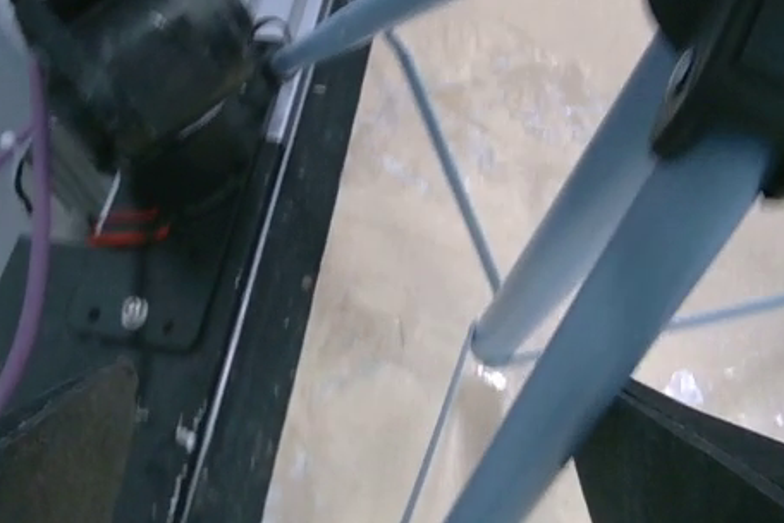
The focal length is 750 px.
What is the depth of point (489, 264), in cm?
37.8
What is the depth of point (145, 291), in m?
0.38
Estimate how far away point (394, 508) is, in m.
0.33
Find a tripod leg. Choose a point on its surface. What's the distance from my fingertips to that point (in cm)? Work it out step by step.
Where the fingertips would meet: at (347, 379), depth ~ 14.6 cm
Tripod leg: at (697, 195), depth ~ 9.8 cm
Ahead = object depth - fingertip depth = 9.8 - 14.6 = -4.8 cm
Right of the fingertips ~ 4.7 cm
Down from the fingertips ~ -3.6 cm
Straight-line distance = sqrt(ahead**2 + right**2 + down**2) = sqrt((-4.8)**2 + 4.7**2 + (-3.6)**2) = 7.6 cm
